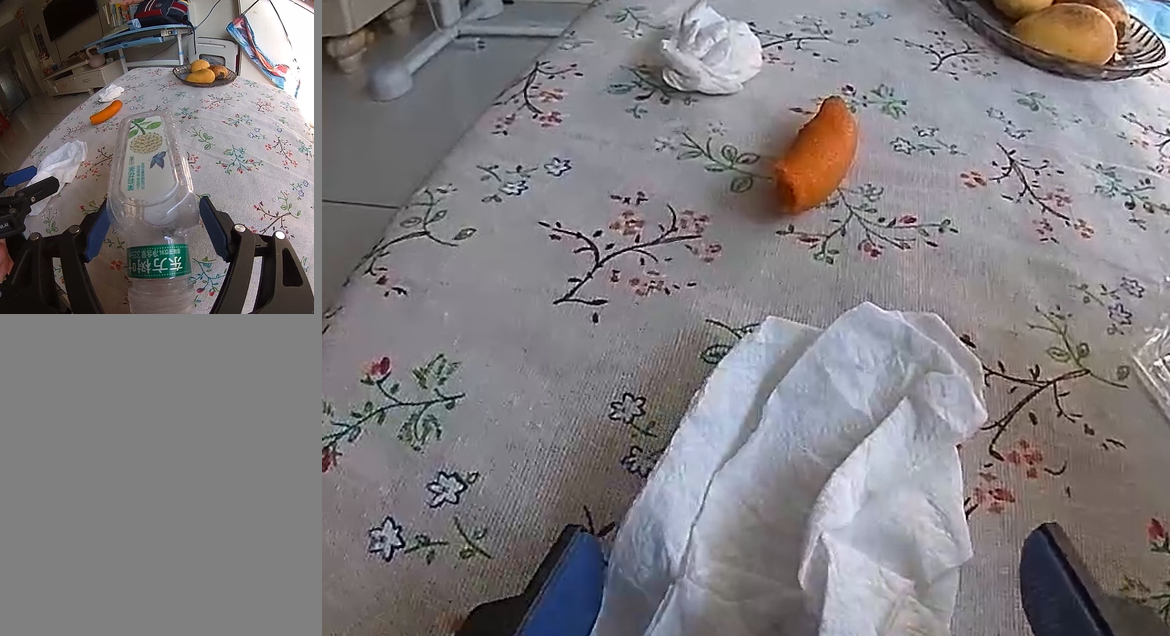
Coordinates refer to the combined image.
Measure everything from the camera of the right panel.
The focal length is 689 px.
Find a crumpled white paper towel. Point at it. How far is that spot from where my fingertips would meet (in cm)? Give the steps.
Where the fingertips would meet: at (806, 535), depth ≈ 13.1 cm
Crumpled white paper towel: at (801, 525), depth ≈ 12.9 cm
Ahead = object depth - fingertip depth = 12.9 - 13.1 = -0.2 cm
Right of the fingertips ≈ -0.1 cm
Down from the fingertips ≈ -0.2 cm
Straight-line distance = √(ahead² + right² + down²) = √((-0.2)² + (-0.1)² + (-0.2)²) = 0.3 cm
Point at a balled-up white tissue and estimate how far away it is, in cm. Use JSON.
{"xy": [708, 51], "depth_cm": 25.1}
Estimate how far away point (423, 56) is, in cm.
107.7
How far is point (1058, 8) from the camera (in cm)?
31.9
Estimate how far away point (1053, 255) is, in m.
0.218
